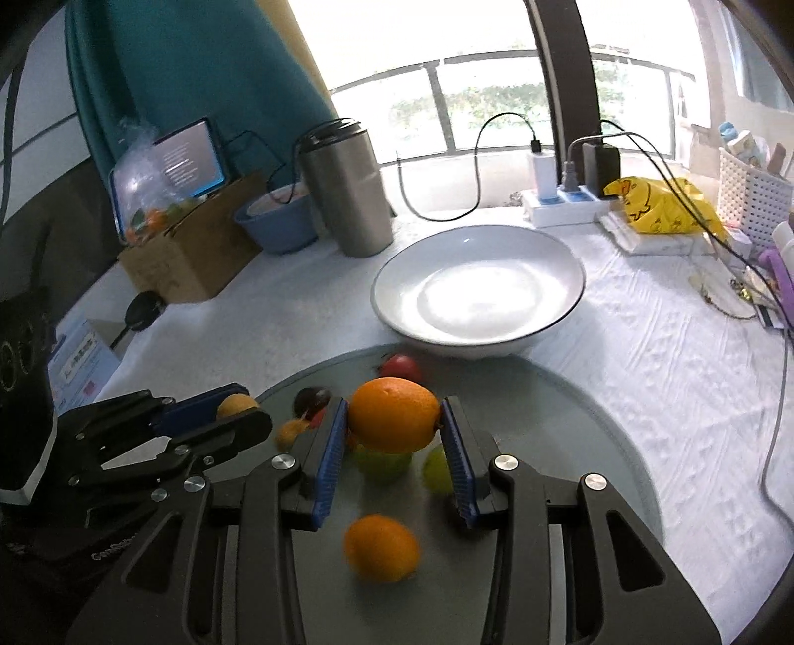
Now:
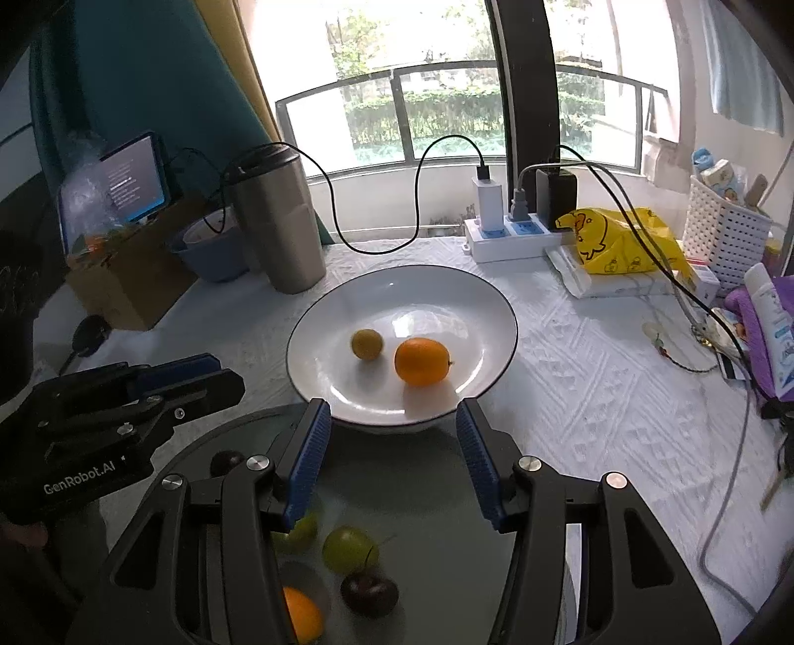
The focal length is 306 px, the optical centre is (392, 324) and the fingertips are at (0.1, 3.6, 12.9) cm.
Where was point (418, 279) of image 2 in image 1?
[487, 236]
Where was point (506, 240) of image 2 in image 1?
[561, 206]
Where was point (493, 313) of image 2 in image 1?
[558, 263]
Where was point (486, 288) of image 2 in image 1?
[550, 241]
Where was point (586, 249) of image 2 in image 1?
[633, 211]
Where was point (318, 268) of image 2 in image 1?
[387, 234]
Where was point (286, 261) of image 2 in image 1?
[357, 224]
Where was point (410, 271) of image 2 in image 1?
[478, 230]
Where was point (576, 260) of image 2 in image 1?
[625, 222]
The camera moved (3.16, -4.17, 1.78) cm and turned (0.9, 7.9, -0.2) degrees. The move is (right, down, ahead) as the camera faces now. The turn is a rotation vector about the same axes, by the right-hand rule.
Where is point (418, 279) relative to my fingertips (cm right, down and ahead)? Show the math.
Same point in image 1: (487, 236)
Lens distortion: too large to triangulate
Depth by eye: about 29.1 cm
Right of the camera = (x - centre x) * depth / focal length = (418 - 392) * 29.1 / 306 = 2.5 cm
Down from the camera = (y - centre y) * depth / focal length = (279 - 324) * 29.1 / 306 = -4.3 cm
From the fingertips = (right, down, depth) - fingertips = (2.5, -4.3, 29.1) - (0.1, 3.6, 12.9) = (2.4, -7.9, 16.2) cm
Is that point where the fingertips would close? no
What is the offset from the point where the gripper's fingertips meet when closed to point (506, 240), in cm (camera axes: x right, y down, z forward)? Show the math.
Same point in image 1: (561, 206)
Lens distortion: too large to triangulate
Depth by eye: about 31.5 cm
Right of the camera: about 12.8 cm
Down from the camera: about -9.3 cm
From the fingertips = (right, down, depth) - fingertips = (12.8, -9.3, 31.5) - (0.1, 3.6, 12.9) = (12.7, -12.9, 18.6) cm
Is that point where the fingertips would close? no
